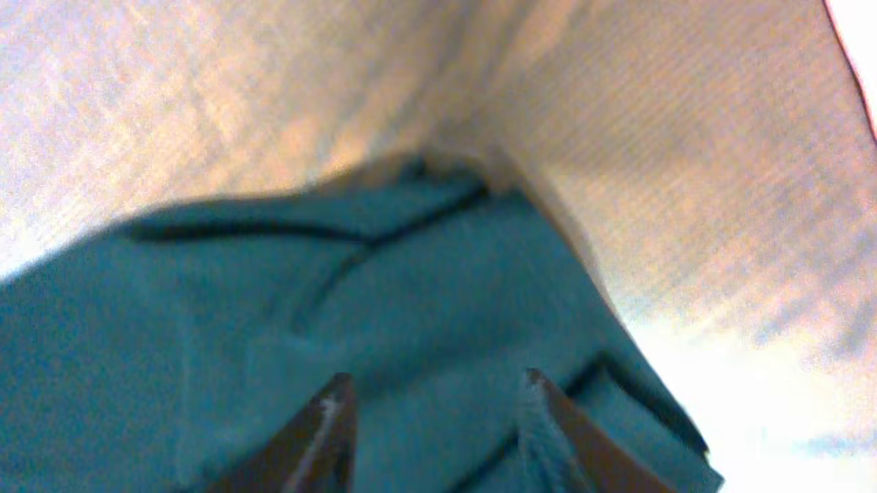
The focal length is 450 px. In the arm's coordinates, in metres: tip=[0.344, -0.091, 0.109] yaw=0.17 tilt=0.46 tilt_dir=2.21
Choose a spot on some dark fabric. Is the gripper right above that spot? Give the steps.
Dark fabric: at (409, 285)
Going straight down, the gripper lands at: (490, 311)
Error right in the picture ≈ -0.041 m
Error up in the picture ≈ 0.011 m
Picture right, in the arm's axes = (cos(yaw), sin(yaw)) = (cos(0.17), sin(0.17)) = (0.986, 0.169)
Picture up, in the arm's axes = (-sin(yaw), cos(yaw)) = (-0.169, 0.986)
Move = error right × picture right + error up × picture up = -0.041 × (0.986, 0.169) + 0.011 × (-0.169, 0.986) = (-0.042, 0.004) m
New position = tip + move = (0.344, -0.091) + (-0.042, 0.004) = (0.302, -0.087) m
Distance to move = √((-0.042)² + 0.004²) = 0.042 m
Lined up (within 0.02 m)? 0.042 ≥ 0.02, so no
